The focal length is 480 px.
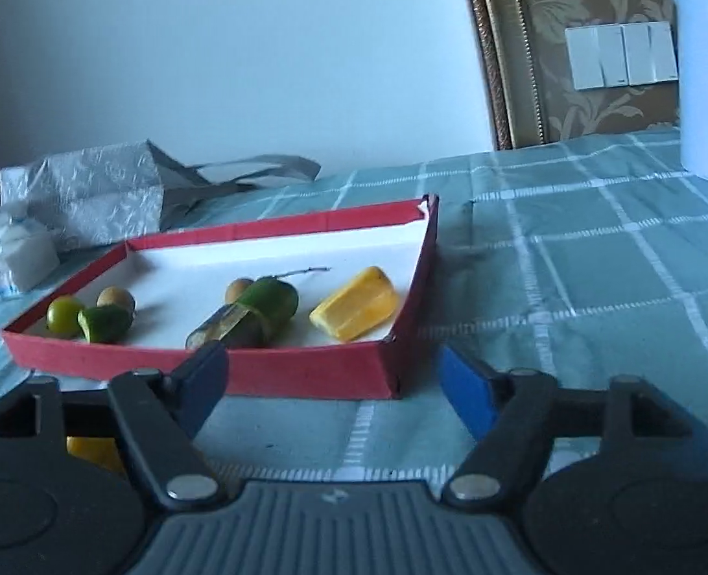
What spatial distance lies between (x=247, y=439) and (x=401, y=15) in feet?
2.191

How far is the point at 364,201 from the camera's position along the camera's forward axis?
1.674ft

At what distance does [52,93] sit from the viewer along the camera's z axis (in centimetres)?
81.6

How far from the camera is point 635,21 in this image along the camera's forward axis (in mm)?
528

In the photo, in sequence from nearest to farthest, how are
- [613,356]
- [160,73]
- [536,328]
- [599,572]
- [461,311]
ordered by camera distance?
[599,572] < [613,356] < [536,328] < [461,311] < [160,73]

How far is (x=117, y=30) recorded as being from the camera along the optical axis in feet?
2.415

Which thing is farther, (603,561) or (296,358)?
(296,358)

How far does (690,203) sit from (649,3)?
0.403 meters

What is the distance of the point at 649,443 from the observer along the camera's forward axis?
0.063 m

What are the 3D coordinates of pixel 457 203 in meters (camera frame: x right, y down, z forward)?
(0.100, -0.079, 0.452)

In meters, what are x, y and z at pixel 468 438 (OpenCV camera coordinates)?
(0.049, 0.065, 0.197)

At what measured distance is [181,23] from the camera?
0.716 meters

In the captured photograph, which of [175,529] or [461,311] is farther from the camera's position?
[461,311]

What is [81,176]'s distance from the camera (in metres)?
0.547

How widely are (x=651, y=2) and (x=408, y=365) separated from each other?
0.651 m

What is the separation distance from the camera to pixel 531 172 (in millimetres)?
473

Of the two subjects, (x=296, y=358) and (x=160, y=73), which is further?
(x=160, y=73)

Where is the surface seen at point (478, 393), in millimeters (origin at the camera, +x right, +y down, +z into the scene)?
(28, 24, 105)

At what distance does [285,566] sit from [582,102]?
2.329 ft

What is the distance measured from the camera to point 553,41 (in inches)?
22.38

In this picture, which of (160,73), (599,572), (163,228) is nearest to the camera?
(599,572)

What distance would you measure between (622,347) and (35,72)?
1.117 m

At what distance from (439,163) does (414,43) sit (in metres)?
0.235
